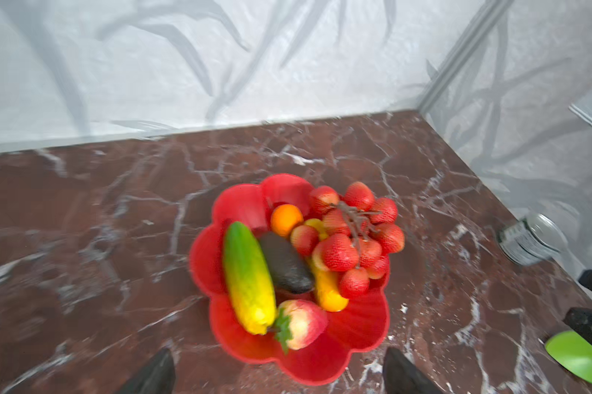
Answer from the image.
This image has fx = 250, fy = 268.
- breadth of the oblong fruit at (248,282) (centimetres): 5.1
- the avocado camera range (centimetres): 30.8
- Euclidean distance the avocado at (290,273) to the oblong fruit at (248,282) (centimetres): 5.6
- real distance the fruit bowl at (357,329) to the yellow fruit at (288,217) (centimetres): 16.0
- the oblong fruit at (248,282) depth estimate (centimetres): 28.1
